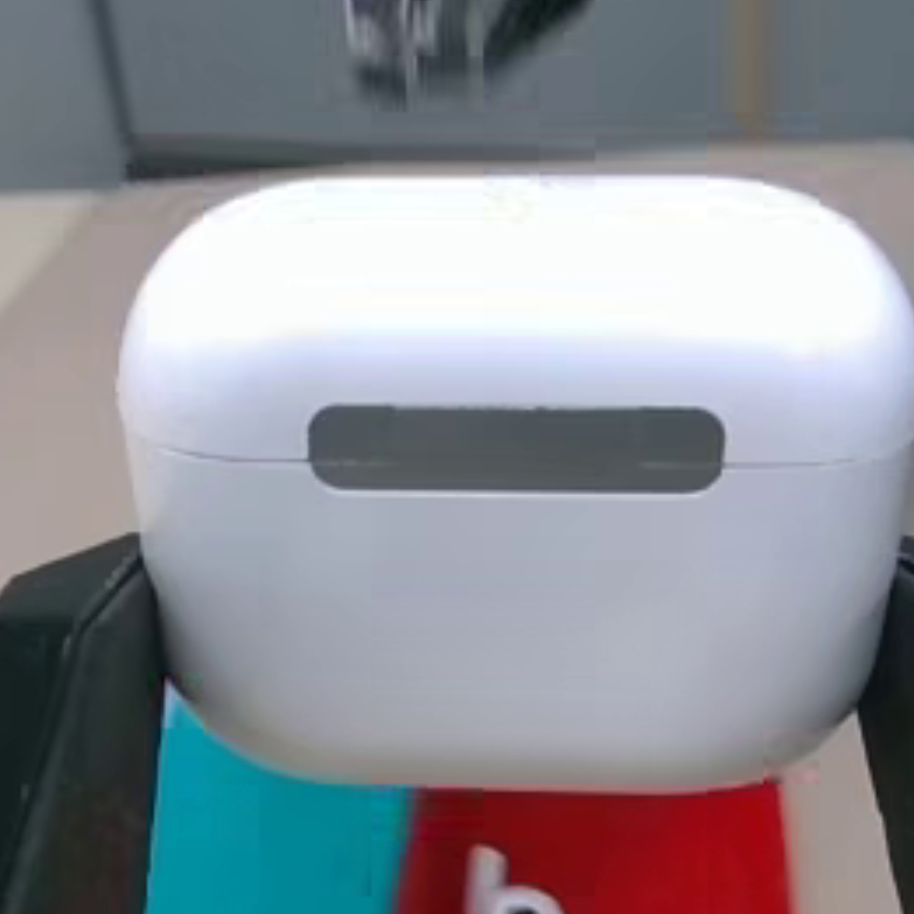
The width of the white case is 1.8 inches.
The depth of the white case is 3.2 inches.
